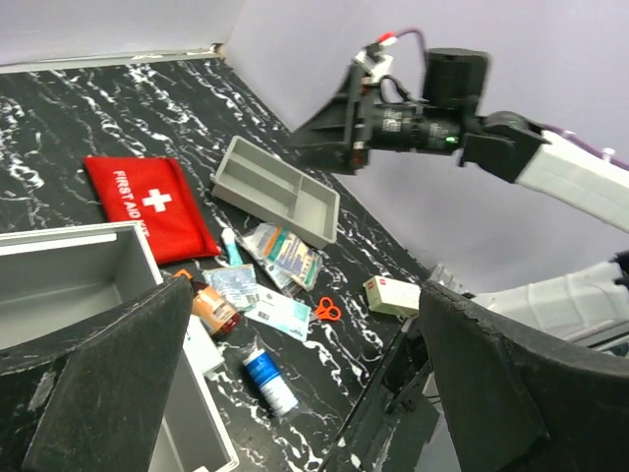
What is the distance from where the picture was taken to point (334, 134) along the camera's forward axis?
1.467ft

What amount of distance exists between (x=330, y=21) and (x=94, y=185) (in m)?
0.575

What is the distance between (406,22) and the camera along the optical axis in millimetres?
723

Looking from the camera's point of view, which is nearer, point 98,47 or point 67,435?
point 67,435

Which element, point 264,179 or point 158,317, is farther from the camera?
point 264,179

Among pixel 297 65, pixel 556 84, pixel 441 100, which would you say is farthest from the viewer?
pixel 297 65

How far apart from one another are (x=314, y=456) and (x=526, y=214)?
0.588m

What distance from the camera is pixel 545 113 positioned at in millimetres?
658

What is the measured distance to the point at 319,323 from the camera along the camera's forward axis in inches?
23.85

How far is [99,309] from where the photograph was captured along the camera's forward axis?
0.436 metres

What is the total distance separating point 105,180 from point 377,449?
52.8 centimetres

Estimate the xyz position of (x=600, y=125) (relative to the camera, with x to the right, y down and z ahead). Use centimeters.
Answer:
(48.1, -18.6, 62.5)

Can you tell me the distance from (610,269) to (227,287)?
1.594 feet

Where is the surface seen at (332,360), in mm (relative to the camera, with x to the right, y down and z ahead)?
(38, 183, 578)

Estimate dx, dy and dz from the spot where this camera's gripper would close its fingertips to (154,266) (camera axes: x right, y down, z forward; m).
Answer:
(-0.148, 0.009, 0.227)

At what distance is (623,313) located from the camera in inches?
17.47

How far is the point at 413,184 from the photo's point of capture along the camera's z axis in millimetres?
838

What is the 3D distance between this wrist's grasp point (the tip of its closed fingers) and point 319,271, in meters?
0.525

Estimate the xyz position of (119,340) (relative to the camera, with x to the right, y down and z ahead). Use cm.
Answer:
(-4.6, 2.5, 9.4)

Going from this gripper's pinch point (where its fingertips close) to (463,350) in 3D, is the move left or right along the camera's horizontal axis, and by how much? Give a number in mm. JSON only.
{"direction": "right", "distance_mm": 45}

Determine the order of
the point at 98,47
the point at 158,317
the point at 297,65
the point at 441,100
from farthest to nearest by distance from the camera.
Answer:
the point at 297,65 > the point at 98,47 > the point at 441,100 > the point at 158,317

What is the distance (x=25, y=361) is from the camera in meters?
0.070

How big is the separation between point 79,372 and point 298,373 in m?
0.485

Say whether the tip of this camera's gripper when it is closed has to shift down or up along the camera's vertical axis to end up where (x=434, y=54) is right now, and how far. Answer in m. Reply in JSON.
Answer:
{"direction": "up", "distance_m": 0.194}

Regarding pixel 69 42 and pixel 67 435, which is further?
pixel 69 42

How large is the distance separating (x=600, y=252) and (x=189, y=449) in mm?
756

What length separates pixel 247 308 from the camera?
21.22 inches
